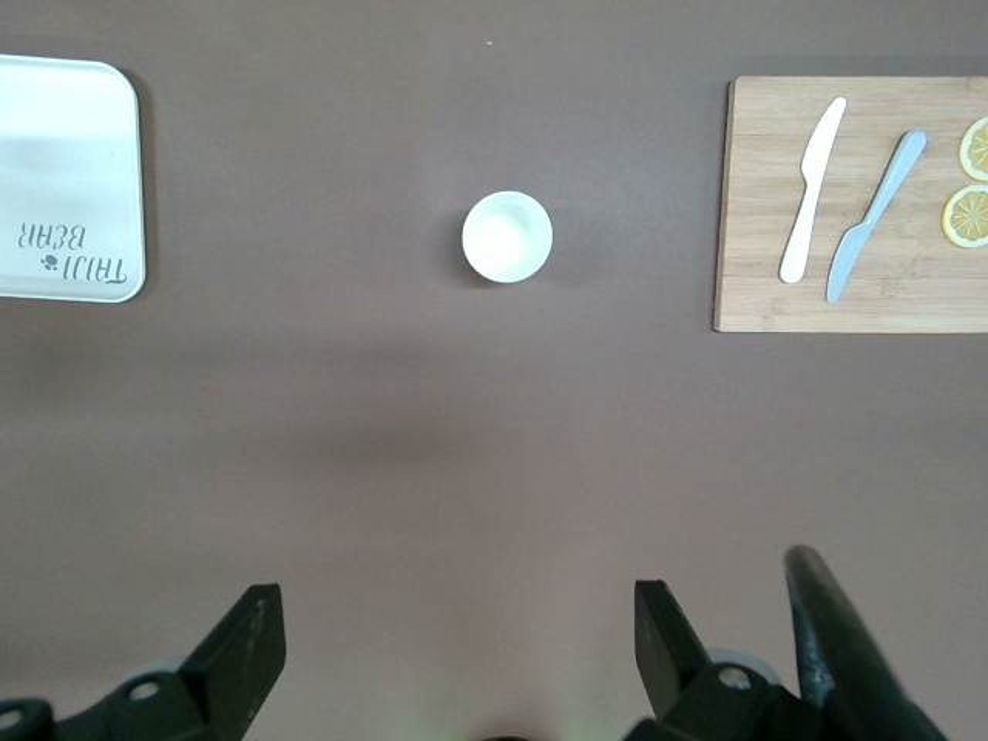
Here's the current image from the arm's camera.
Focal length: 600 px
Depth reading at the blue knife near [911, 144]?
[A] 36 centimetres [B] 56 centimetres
B
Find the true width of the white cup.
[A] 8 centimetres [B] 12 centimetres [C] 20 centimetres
A
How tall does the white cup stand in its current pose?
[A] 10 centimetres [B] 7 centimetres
B
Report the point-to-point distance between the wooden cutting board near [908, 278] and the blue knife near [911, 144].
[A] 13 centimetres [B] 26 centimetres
A
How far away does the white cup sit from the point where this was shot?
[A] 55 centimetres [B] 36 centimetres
A
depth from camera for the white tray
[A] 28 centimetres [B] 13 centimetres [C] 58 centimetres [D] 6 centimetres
C
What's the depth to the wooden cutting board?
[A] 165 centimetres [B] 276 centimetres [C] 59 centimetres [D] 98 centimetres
C
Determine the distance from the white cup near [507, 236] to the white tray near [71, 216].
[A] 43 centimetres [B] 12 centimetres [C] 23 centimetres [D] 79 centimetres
A
